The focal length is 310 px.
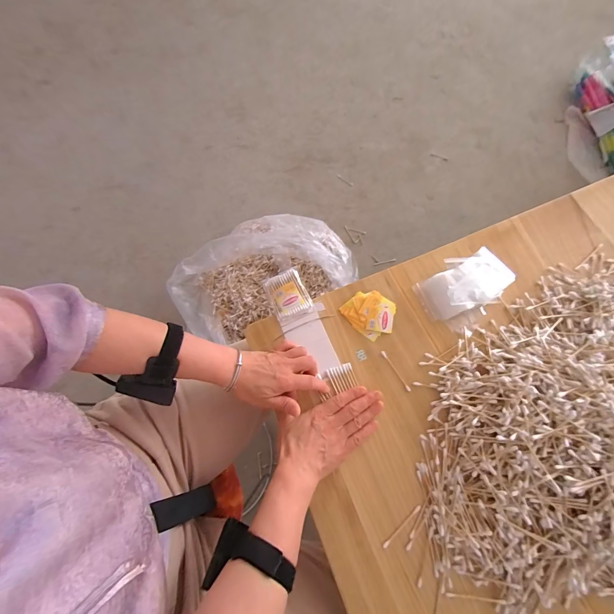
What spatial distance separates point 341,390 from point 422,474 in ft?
0.488

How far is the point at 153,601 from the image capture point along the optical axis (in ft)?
0.838

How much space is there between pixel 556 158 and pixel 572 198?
0.790 metres

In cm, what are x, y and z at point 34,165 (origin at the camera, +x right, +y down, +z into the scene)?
(-114.3, -59.5, 131.0)

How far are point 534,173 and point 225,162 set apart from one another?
1089mm

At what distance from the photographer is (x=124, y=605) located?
0.698ft

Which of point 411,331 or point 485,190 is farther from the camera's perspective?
point 485,190

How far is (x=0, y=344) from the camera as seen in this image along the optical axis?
0.847ft

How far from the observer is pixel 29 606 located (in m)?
0.175

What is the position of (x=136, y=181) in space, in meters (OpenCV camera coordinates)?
(-0.668, -0.491, 1.225)

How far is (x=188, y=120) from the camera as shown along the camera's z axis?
1.219 meters

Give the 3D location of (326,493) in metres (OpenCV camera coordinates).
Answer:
(0.026, 0.247, 0.414)

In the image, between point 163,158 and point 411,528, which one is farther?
point 163,158

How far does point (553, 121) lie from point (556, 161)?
0.200 meters

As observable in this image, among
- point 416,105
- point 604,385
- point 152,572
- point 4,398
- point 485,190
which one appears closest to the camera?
point 4,398

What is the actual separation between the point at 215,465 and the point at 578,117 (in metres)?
1.589

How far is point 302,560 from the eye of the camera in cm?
43.1

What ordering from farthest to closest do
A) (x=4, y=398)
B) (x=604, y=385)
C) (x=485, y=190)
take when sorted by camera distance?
1. (x=485, y=190)
2. (x=604, y=385)
3. (x=4, y=398)

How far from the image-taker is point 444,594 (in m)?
0.369

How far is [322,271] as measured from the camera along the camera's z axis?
2.878 ft

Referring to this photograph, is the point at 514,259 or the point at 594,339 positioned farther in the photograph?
the point at 514,259

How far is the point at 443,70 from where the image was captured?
1.203m

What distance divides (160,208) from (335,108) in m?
0.766
